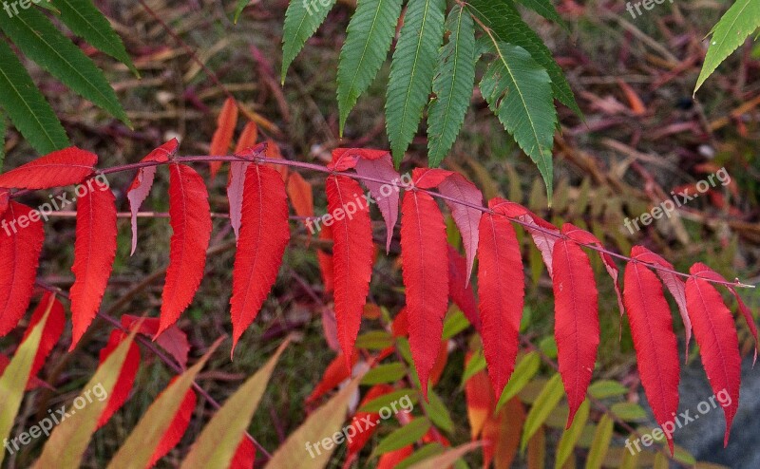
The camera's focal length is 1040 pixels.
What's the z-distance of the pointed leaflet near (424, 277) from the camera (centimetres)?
Roughly 48.7 cm.
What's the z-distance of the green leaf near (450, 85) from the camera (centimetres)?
Roughly 52.8 cm.
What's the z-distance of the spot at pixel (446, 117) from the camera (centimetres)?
Roughly 52.3 cm.
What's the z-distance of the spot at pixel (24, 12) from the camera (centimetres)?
Roughly 57.1 cm.
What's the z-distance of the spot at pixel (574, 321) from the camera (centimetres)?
Roughly 49.1 cm.
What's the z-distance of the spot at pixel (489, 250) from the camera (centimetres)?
Roughly 49.7 cm.
